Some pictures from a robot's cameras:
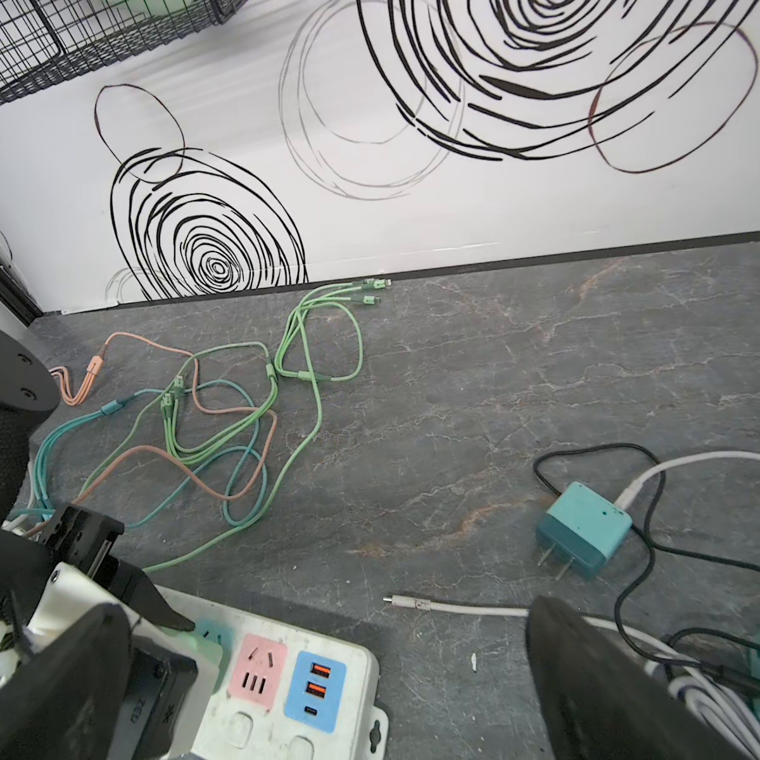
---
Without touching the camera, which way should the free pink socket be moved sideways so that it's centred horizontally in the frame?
right

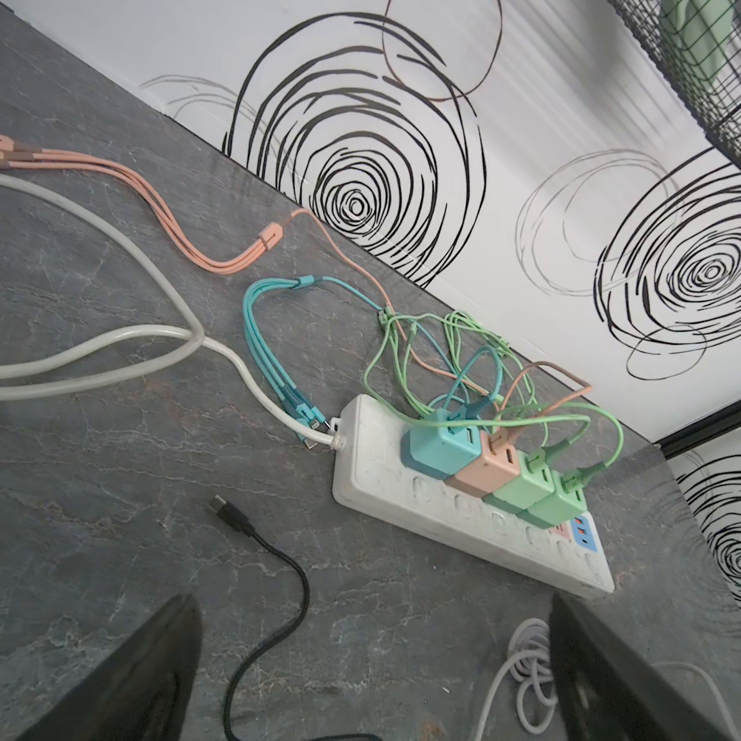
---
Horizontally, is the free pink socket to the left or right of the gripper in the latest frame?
right

